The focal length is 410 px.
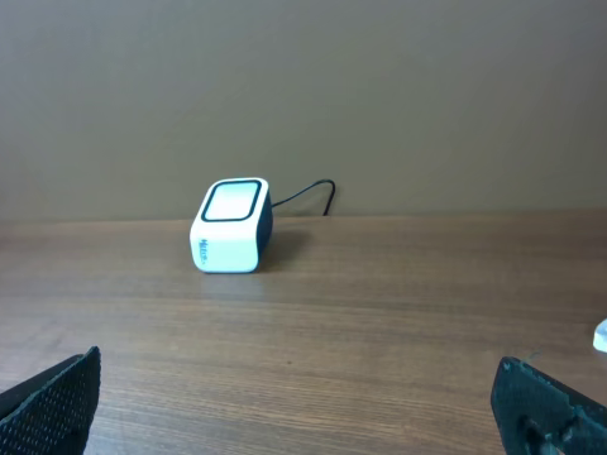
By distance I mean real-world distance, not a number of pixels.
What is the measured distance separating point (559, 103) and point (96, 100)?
0.673 metres

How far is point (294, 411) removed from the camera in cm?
32.0

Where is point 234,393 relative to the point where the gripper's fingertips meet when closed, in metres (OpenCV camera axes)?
(-0.056, 0.105, 0.249)

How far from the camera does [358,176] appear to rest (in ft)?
2.027

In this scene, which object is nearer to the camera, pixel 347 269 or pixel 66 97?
pixel 347 269

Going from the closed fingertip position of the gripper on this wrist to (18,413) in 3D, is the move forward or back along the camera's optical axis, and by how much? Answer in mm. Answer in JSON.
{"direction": "back", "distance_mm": 27}

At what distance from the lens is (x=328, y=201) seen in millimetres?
648

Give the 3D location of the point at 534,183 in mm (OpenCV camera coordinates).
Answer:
(317, -60, 567)

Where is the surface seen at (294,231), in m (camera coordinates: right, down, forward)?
(-0.014, 0.007, 0.613)

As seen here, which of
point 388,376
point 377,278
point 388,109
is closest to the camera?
point 388,376

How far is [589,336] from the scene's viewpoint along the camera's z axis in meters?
0.353

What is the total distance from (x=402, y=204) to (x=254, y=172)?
0.771 feet

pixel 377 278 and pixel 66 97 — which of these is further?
pixel 66 97

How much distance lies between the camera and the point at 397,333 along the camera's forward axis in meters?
0.387

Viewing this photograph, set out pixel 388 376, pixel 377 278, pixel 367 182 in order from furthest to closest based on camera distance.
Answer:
pixel 367 182 → pixel 377 278 → pixel 388 376

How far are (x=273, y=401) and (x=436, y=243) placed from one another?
305 mm

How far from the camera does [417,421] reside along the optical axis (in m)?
0.298

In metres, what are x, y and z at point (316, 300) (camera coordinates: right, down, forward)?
(0.014, 0.080, 0.451)

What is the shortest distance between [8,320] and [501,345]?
1.791 ft

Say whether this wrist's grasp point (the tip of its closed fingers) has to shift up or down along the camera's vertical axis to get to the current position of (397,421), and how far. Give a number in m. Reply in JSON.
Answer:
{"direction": "down", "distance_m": 0.107}

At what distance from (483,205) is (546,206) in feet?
0.271

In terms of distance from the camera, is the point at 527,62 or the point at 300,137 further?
the point at 300,137

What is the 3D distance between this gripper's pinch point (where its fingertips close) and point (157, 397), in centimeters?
30.4

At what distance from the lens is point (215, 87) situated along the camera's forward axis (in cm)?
60.4

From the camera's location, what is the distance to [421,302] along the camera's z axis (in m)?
0.424

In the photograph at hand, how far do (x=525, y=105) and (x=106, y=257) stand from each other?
0.623 m

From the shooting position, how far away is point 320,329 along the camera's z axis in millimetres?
406
